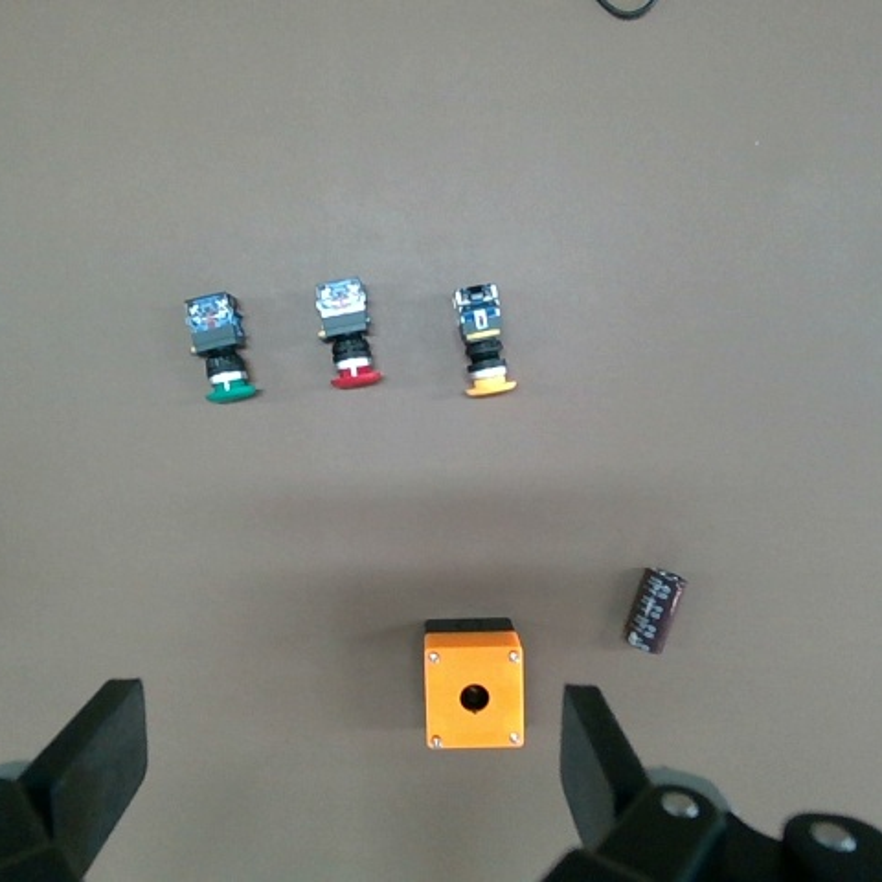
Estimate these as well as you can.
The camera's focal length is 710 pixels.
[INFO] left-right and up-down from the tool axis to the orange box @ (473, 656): right: 62 millimeters, down: 137 millimeters
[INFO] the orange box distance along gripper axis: 342 millimeters
